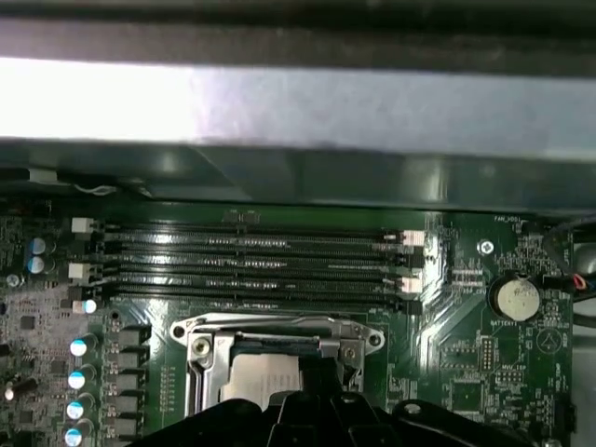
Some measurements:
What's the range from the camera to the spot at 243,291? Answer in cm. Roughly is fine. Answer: 18 cm
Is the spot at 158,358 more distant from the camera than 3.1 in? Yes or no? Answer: Yes
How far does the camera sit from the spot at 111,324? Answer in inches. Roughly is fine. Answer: 7 in
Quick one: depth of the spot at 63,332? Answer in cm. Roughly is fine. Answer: 18 cm
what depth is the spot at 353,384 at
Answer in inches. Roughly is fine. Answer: 7 in
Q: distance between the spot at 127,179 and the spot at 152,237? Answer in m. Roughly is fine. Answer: 0.04 m
